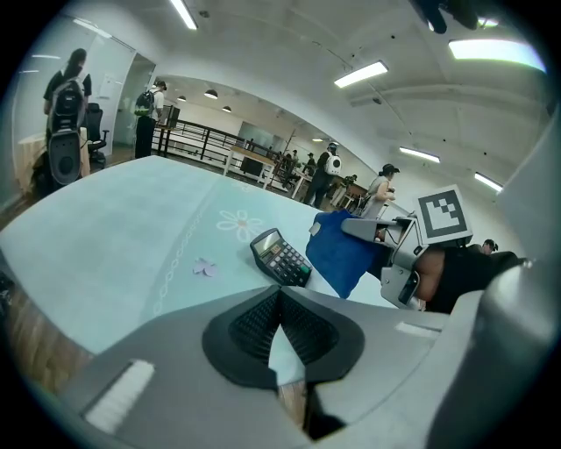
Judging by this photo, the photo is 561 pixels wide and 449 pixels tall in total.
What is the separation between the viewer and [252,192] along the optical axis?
65.5 cm

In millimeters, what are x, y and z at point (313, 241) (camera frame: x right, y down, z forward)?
(74, 43, 289)

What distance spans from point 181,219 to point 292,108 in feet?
13.125

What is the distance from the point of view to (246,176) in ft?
11.604

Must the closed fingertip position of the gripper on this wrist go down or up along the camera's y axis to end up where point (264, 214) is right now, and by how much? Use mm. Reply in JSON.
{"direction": "up", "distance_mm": 84}

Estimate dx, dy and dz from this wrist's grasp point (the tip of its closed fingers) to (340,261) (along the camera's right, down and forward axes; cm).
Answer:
(10.2, 1.9, 11.4)

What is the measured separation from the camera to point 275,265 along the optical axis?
263mm

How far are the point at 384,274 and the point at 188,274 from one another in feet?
0.981

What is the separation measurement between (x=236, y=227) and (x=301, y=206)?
1.787ft

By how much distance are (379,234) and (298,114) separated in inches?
160.11

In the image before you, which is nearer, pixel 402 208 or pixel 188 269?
pixel 188 269

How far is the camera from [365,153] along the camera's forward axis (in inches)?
151.74

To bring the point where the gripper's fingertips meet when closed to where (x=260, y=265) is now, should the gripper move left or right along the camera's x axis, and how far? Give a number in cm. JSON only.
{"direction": "left", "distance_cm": 4.7}

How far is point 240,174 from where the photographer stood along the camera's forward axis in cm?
345.4

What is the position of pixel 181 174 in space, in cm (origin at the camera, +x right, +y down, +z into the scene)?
(-43.4, -21.3, 48.1)

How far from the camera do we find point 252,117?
4.738 meters

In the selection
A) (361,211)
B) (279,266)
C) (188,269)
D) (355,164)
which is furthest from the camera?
(355,164)

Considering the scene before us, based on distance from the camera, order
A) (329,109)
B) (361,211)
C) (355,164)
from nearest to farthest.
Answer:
(361,211) < (329,109) < (355,164)

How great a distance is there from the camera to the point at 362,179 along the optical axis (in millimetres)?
5070

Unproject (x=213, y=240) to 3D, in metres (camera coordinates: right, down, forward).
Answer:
(-0.149, 0.041, 0.275)

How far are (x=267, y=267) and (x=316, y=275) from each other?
0.140 m

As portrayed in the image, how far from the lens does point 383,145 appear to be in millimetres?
3712

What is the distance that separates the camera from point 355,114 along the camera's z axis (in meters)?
3.084

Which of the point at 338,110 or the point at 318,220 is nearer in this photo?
the point at 318,220

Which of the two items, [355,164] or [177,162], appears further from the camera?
[355,164]

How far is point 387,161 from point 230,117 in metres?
7.148

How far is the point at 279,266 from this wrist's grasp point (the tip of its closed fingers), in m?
0.161
